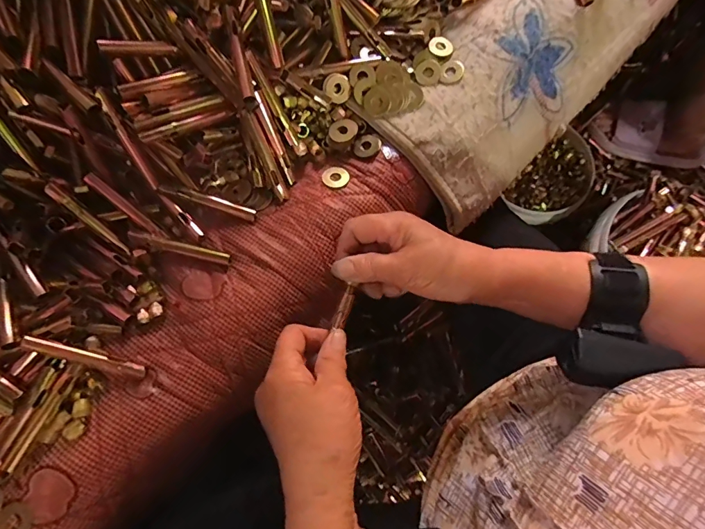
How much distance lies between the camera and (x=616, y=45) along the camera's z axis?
1.491ft

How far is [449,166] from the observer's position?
0.387m

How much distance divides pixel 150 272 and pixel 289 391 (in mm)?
179

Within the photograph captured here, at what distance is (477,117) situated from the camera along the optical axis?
1.278 ft

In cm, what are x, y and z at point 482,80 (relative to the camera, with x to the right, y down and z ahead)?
(12.5, -17.6, 39.5)

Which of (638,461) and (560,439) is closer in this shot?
(638,461)

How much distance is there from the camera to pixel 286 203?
1.226 feet

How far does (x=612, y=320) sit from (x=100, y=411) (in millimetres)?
381

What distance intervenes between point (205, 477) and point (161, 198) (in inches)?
9.50

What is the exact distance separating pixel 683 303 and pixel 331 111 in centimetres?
32.0

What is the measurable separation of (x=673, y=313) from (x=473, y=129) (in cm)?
21.9

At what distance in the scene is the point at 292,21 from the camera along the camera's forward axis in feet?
1.211

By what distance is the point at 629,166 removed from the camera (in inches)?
33.73

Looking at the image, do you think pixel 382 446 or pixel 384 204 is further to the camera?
pixel 382 446

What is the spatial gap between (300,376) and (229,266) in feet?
0.437

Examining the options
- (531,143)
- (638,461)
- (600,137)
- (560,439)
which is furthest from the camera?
(600,137)

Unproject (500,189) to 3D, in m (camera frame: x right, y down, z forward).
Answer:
(0.151, -0.076, 0.422)

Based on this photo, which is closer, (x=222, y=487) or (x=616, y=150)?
(x=222, y=487)

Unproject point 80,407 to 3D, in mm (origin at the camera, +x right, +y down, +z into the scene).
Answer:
(-206, 108, 312)

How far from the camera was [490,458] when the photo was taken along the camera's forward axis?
1.050 feet

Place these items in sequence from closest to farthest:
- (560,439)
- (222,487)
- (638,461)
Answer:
1. (638,461)
2. (560,439)
3. (222,487)

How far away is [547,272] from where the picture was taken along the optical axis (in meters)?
0.292

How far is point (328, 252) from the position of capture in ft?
1.188
